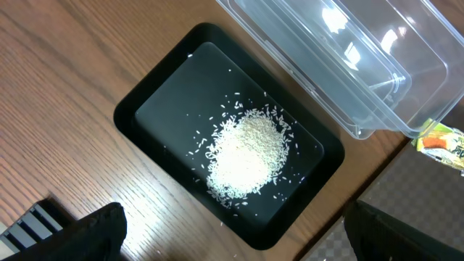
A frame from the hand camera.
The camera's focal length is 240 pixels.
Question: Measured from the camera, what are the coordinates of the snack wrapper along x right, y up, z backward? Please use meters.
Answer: (0.319, -0.022, -0.359)

